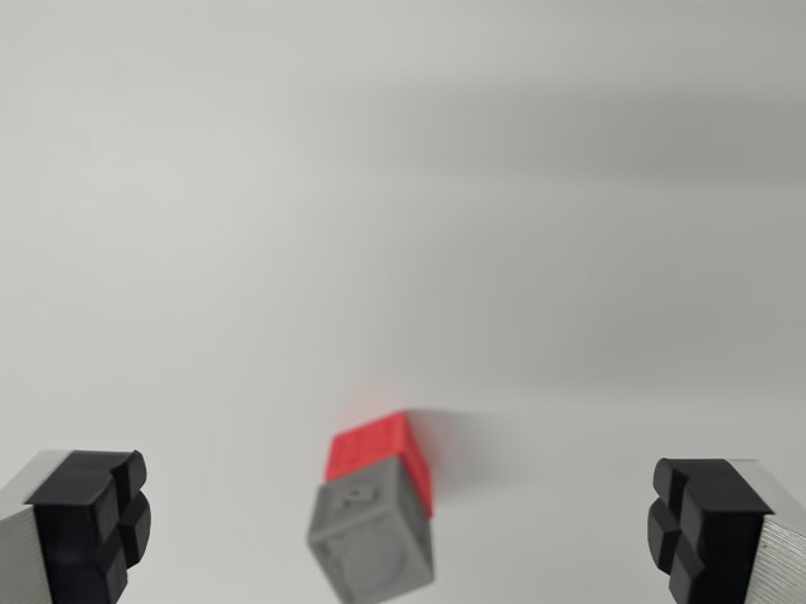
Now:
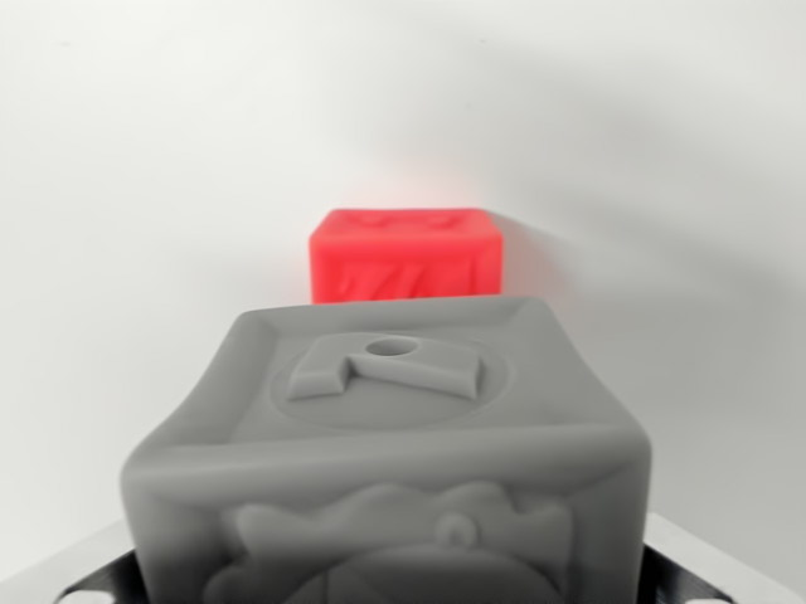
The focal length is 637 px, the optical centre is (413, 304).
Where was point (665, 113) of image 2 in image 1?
[467, 339]
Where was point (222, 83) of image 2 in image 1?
[261, 404]
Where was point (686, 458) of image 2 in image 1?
[562, 487]
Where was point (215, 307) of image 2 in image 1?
[296, 501]
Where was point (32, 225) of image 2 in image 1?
[200, 496]
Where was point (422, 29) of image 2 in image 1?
[340, 349]
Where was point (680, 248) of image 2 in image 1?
[505, 392]
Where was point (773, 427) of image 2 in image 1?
[598, 456]
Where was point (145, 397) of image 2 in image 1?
[280, 554]
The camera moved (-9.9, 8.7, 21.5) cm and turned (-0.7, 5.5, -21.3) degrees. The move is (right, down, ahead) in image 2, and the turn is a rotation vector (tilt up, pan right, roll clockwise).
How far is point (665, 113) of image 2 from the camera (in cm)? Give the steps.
Same point in image 1: (467, 339)
Lens distortion: small
Corrected for the turn = (467, 339) rotated by (0.7, -5.5, 21.3) degrees = (392, 337)
Disparity in x = 392 - 665 = -273 px
Pixels from centre = 392 - 413 = -21 px
Depth = (focal length * move right - pixels from centre * move ahead) / disparity = (637 * (-9.9) - (-21) * 21.5) / (-273) = (-6306.3 - (-451.5)) / (-273) = -5854.8 / (-273) = 21.4 cm
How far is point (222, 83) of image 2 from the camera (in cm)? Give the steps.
Same point in image 1: (261, 404)
Lens distortion: small
Corrected for the turn = (261, 404) rotated by (0.7, -5.5, 21.3) degrees = (171, 324)
Disparity in y = 324 - 83 = 241 px
Pixels from centre = 324 - 304 = 20 px
Depth = (focal length * move down - pixels from centre * move ahead) / disparity = (637 * 8.7 - 20 * 21.5) / 241 = (5541.9 - 430) / 241 = 5111.9 / 241 = 21.2 cm
